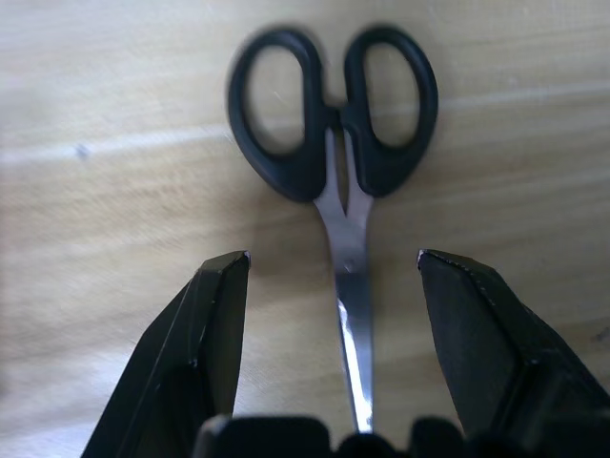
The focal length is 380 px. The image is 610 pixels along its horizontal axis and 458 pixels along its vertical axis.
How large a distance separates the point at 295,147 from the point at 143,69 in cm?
5.2

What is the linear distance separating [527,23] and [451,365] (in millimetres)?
116

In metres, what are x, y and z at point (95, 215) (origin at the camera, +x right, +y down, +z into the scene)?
(-0.063, -0.005, 0.113)

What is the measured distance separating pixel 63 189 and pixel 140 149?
0.026m

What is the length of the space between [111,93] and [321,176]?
68mm

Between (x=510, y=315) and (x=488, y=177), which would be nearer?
(x=510, y=315)

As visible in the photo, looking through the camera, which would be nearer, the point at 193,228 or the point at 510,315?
the point at 510,315

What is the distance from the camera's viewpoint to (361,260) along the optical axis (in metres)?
0.116

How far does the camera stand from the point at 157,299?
0.114m

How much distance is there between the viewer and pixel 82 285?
0.112 metres

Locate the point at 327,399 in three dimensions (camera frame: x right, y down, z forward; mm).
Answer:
(7, 52, 116)

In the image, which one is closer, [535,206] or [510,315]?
[510,315]

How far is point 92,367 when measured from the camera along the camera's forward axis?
112 millimetres

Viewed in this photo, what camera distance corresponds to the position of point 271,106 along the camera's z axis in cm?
11.6

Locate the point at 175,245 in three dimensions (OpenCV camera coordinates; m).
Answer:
(-0.039, 0.004, 0.114)

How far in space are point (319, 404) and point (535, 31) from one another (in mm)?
141

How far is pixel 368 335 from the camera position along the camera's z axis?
11.5cm

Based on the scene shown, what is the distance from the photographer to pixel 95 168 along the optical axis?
0.369 ft

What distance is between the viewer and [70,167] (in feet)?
0.367

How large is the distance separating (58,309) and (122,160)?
4.8 cm

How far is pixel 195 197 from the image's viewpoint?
0.114 m
